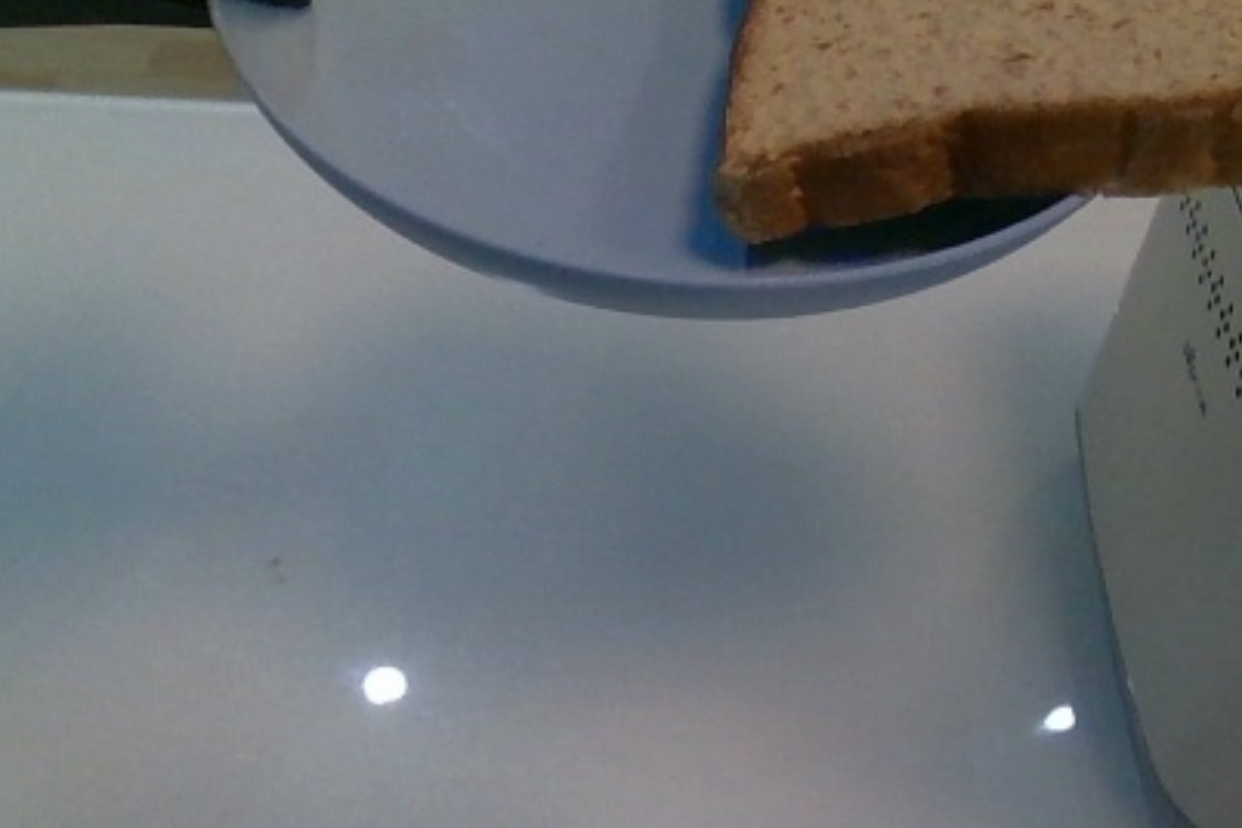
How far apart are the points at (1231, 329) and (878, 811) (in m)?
0.214
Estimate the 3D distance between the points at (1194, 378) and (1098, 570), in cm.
10.1
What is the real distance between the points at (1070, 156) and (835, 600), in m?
0.325
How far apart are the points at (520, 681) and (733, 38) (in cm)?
29.1
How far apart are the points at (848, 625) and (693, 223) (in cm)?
28.2
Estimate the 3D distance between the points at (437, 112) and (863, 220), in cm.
9.4
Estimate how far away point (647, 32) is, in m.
0.273
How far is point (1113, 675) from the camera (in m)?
0.462
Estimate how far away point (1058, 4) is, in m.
0.213
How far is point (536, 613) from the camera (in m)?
0.518
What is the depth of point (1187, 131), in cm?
19.9
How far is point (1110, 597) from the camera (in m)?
0.470
